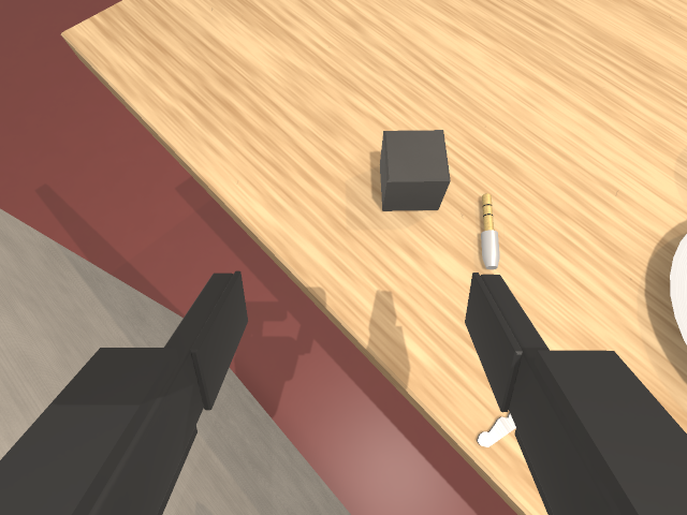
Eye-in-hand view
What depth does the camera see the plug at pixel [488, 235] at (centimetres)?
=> It's about 25 cm away.
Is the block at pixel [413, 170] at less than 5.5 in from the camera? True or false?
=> False
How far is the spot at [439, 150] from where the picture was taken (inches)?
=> The spot at [439, 150] sits about 10 in away.
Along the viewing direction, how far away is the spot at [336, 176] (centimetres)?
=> The spot at [336, 176] sits about 29 cm away.
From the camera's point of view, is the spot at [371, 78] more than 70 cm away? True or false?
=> False
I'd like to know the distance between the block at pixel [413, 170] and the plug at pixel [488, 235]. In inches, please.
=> About 3 in, straight-line.
